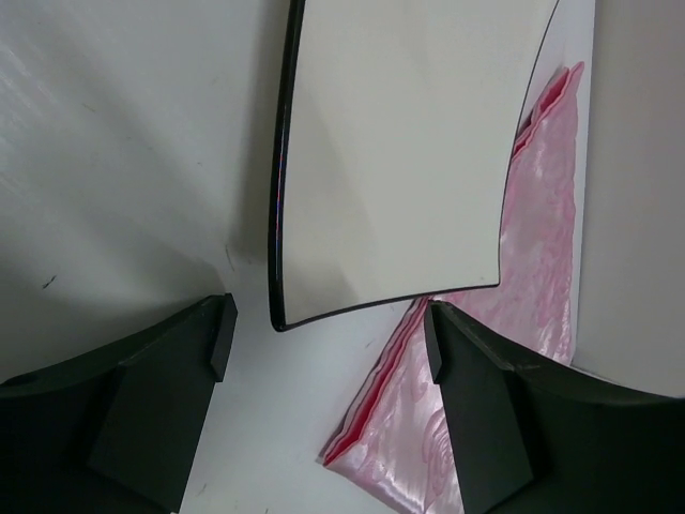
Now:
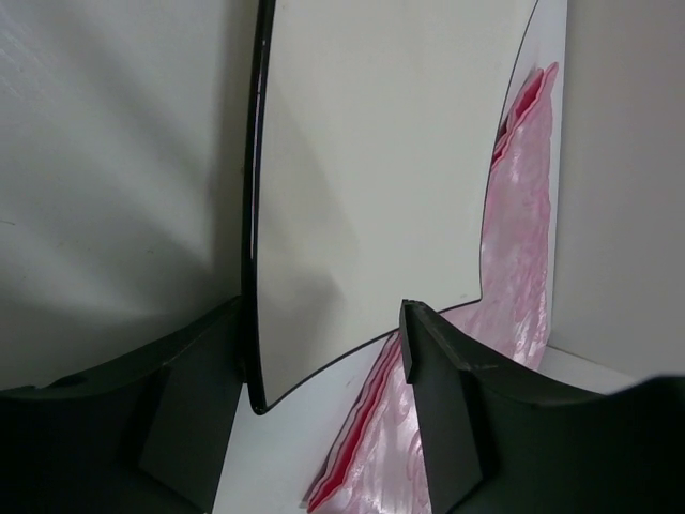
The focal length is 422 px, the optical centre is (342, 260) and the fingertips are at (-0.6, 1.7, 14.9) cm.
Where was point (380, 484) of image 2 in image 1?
[395, 455]
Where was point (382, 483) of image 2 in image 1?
[397, 454]
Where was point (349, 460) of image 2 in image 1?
[366, 419]
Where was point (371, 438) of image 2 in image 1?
[388, 402]
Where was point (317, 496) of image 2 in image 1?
[333, 451]
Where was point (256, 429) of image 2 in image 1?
[279, 364]
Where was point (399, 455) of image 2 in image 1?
[415, 433]
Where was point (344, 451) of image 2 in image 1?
[361, 411]
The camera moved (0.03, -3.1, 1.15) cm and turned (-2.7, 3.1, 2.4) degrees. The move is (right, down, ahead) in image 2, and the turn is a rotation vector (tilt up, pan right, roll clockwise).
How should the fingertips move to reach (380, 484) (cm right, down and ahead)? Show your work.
In image 1: (395, 455)
Lens distortion: small
Without the rotation = (395, 455) rotated by (2.7, -3.1, -2.4) degrees = (379, 428)
Shift in y = 428 - 484 = -56 px
Pixels from centre = 428 - 260 = 168 px
Depth = (focal length · move down - pixels from centre · move ahead) / shift = (422 · (-3.1) - 168 · 1.15) / (-56) = (-1308.2 - 193.2) / (-56) = -1501.4 / (-56) = 26.8 cm
Right of the camera = (x - centre x) · depth / focal length = (380 - 342) · 26.8 / 422 = 2.4 cm
Down from the camera = (y - centre y) · depth / focal length = (484 - 260) · 26.8 / 422 = 14.2 cm
Offset = (right, down, depth) - fingertips = (2.4, 14.2, 26.8) - (-0.6, 1.7, 14.9) = (3.0, 12.5, 11.9) cm
Between the fingers? no
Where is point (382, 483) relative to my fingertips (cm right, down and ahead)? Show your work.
In image 1: (397, 454)
Lens distortion: small
Without the rotation = (397, 454) rotated by (2.7, -3.1, -2.4) degrees = (380, 427)
Shift in y = 427 - 483 = -56 px
Pixels from centre = 427 - 260 = 167 px
Depth = (focal length · move down - pixels from centre · move ahead) / shift = (422 · (-3.1) - 167 · 1.15) / (-56) = (-1308.2 - 192.05) / (-56) = -1500.25 / (-56) = 26.8 cm
Right of the camera ≈ 2.6 cm
Down from the camera ≈ 14.3 cm
Offset = (right, down, depth) - fingertips = (2.6, 14.3, 26.8) - (-0.6, 1.7, 14.9) = (3.2, 12.6, 11.9) cm
Between the fingers? no
